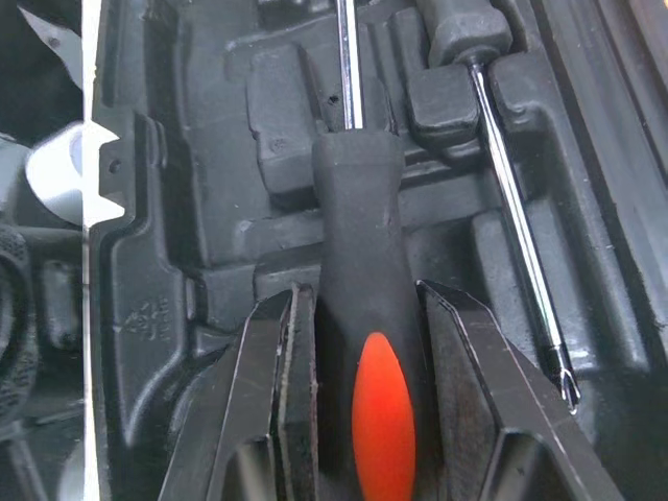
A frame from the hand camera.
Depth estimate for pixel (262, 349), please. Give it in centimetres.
6.9 centimetres, roughly.
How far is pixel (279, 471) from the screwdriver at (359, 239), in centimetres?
Close to 4.5 centimetres.
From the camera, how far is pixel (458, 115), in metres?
Maybe 0.112 metres.
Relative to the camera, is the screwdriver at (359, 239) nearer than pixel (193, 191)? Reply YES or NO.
YES.
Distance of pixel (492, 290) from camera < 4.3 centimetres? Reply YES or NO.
NO.
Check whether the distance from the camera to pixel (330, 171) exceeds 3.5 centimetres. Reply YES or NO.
YES.
